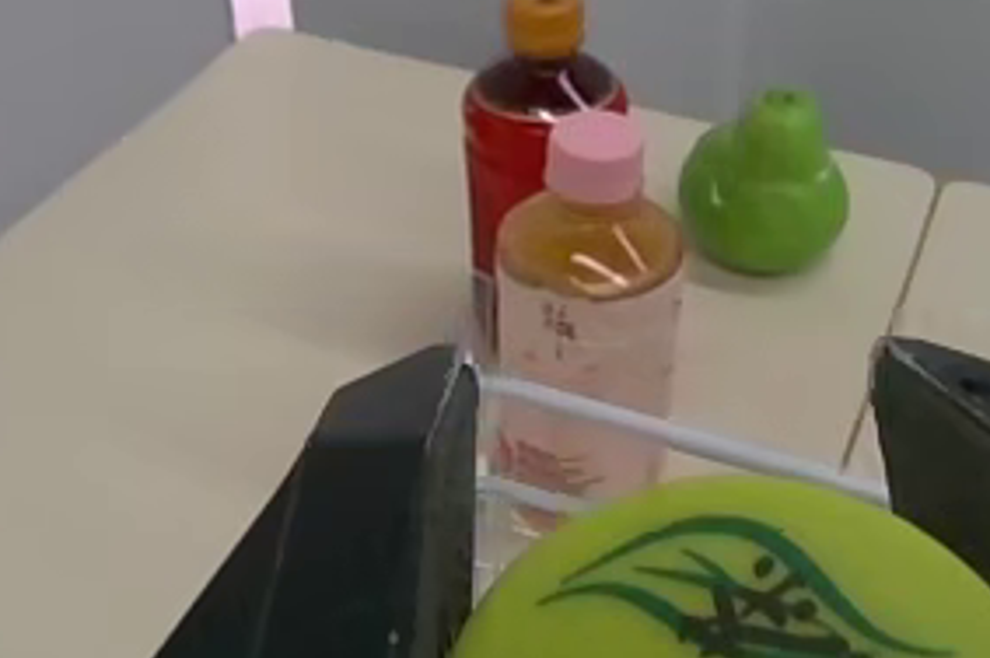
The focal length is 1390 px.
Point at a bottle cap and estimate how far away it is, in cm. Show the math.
Pixel: (592, 145)
Opposite edges: (547, 157), (641, 157)
Size in pixels = 641 - 547 = 94 px
True size ≈ 2.8 cm
Distance from the camera = focal length · true size / size in pixels = 1390 · 2.8 / 94 = 41.4 cm
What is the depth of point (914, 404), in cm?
9.3
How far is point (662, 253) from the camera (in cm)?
43.5
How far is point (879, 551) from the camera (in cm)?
7.5
